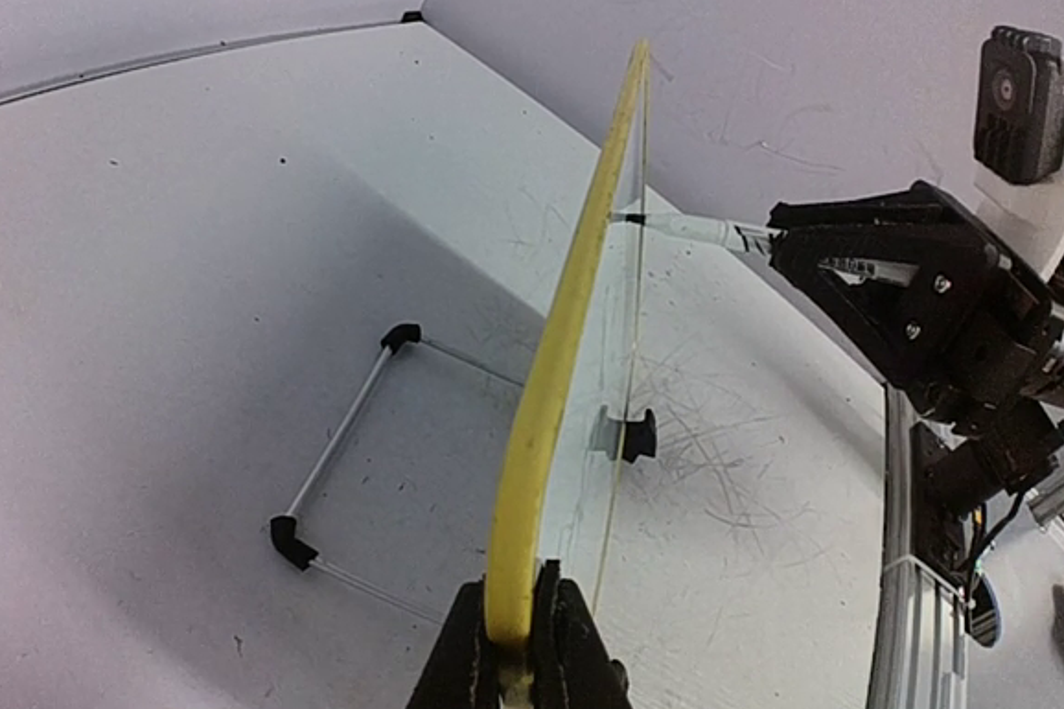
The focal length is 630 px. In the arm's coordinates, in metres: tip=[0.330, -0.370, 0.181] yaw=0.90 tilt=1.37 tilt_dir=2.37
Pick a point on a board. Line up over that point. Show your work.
Board: at (567, 341)
Going straight down, the gripper lands: below the picture
Gap right in the picture ≈ -0.010 m
Gap up in the picture ≈ 0.027 m
Picture right, in the arm's axes = (cos(yaw), sin(yaw)) = (cos(0.90), sin(0.90)) = (0.622, 0.783)
Picture up, in the arm's axes = (-sin(yaw), cos(yaw)) = (-0.783, 0.622)
Move = gap right × picture right + gap up × picture up = -0.010 × (0.622, 0.783) + 0.027 × (-0.783, 0.622) = (-0.027, 0.009) m
Goal = tip + move = (0.330, -0.370) + (-0.027, 0.009) = (0.303, -0.361) m
Distance to move = √((-0.027)² + 0.009²) = 0.028 m
Lined up before the move (within 0.02 m)? 0.028 ≥ 0.02, so no
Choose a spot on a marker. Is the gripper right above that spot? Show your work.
Marker: at (696, 231)
Going straight down, the gripper lands: below the picture
Gap right in the picture ≈ 0.062 m
Gap up in the picture ≈ 0.139 m
Picture right, in the arm's axes = (cos(yaw), sin(yaw)) = (cos(0.90), sin(0.90)) = (0.622, 0.783)
Picture up, in the arm's axes = (-sin(yaw), cos(yaw)) = (-0.783, 0.622)
Move = gap right × picture right + gap up × picture up = 0.062 × (0.622, 0.783) + 0.139 × (-0.783, 0.622) = (-0.070, 0.135) m
Goal = tip + move = (0.330, -0.370) + (-0.070, 0.135) = (0.260, -0.235) m
Distance to move = √((-0.070)² + 0.135²) = 0.152 m
Lined up (within 0.02 m)? 0.152 ≥ 0.02, so no
